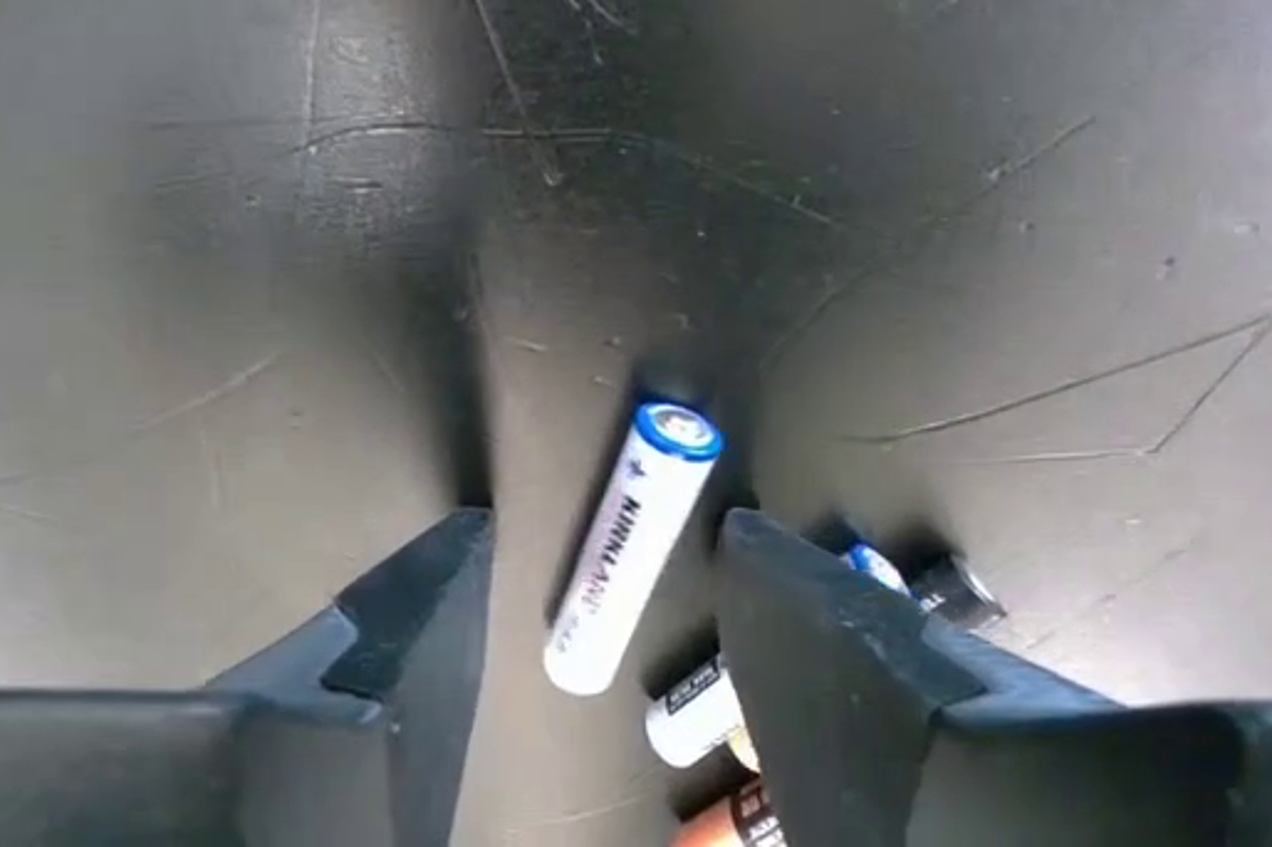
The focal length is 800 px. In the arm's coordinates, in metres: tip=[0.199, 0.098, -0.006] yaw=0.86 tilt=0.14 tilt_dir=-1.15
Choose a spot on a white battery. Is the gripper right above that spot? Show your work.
White battery: pixel (627, 551)
Where the gripper would land: (603, 548)
Error right in the picture ≈ 0.002 m
Error up in the picture ≈ 0.005 m
Picture right, in the arm's axes = (cos(yaw), sin(yaw)) = (cos(0.86), sin(0.86)) = (0.652, 0.758)
Picture up, in the arm's axes = (-sin(yaw), cos(yaw)) = (-0.758, 0.652)
Move = error right * picture right + error up * picture up = 0.002 * (0.652, 0.758) + 0.005 * (-0.758, 0.652) = (-0.002, 0.005) m
Target = tip + move = (0.199, 0.098) + (-0.002, 0.005) = (0.197, 0.103) m
Length of the move = sqrt((-0.002)^2 + 0.005^2) = 0.005 m
Lined up (within 0.02 m)? 0.005 < 0.02, so yes
